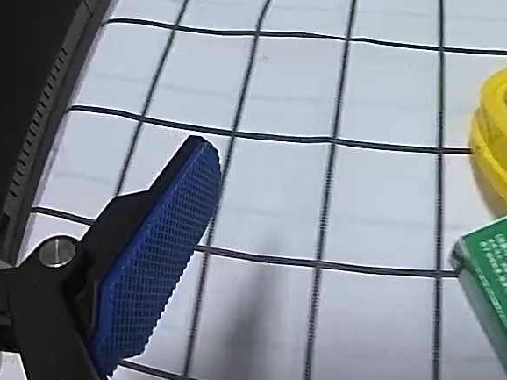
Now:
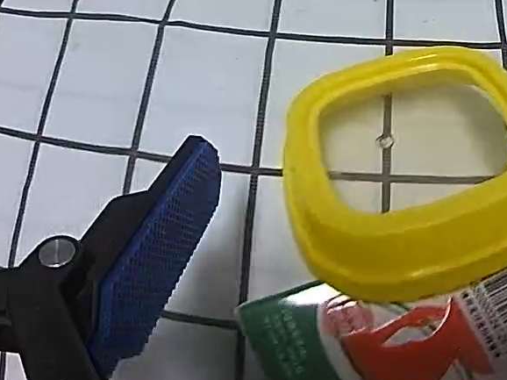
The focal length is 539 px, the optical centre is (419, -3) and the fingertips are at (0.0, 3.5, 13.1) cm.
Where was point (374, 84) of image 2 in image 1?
out of view
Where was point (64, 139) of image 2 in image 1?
[262, 133]
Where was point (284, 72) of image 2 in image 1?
[454, 76]
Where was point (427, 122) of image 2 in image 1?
out of view
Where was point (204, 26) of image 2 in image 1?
[384, 42]
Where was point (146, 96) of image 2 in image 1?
[340, 96]
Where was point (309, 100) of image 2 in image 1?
[494, 85]
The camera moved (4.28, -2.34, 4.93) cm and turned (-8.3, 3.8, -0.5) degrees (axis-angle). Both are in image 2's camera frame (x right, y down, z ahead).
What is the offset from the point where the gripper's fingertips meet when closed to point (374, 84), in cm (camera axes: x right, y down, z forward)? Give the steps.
Match in image 1: out of view, so can't triangulate
Depth by eye ≈ 14.8 cm
Right of the camera = (x − centre x) × depth / focal length = (374 − 419) × 14.8 / 539 = -1.2 cm
Down from the camera = (y − centre y) × depth / focal length = (84 − (-3)) × 14.8 / 539 = 2.4 cm
From the fingertips = (right, down, depth) − fingertips = (-1.2, 2.4, 14.8) − (0.0, 3.5, 13.1) = (-1.2, -1.1, 1.7) cm
Between the fingers? no
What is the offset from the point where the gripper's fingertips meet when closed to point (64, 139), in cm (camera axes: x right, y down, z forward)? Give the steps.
Match in image 1: (262, 133)
Lens distortion: too large to triangulate
Depth by eye ≈ 14.1 cm
Right of the camera ≈ -11.4 cm
Down from the camera ≈ 4.5 cm
From the fingertips = (right, down, depth) − fingertips = (-11.4, 4.5, 14.1) − (0.0, 3.5, 13.1) = (-11.4, 1.0, 1.0) cm
Between the fingers? no
